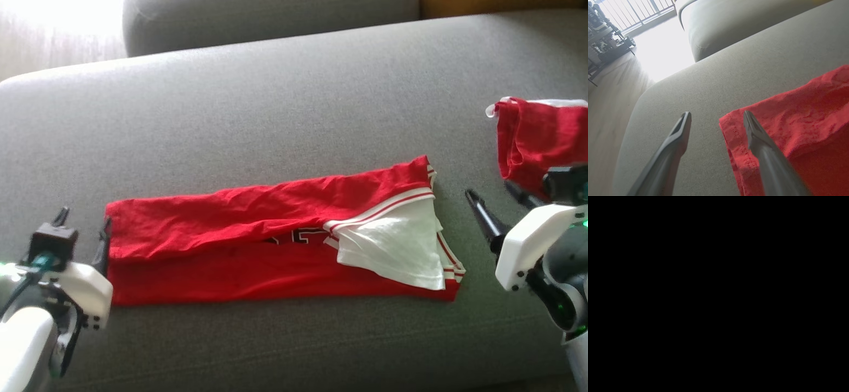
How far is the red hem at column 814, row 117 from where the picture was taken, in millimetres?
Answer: 163 mm.
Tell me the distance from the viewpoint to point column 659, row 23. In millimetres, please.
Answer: 2781 mm.
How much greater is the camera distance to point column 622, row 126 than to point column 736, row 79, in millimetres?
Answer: 671 mm.
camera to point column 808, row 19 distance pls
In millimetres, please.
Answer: 332 mm.
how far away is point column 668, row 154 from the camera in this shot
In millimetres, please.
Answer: 68 mm.
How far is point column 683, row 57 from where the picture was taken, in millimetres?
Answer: 1325 mm.
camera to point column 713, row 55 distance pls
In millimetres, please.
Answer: 398 mm.
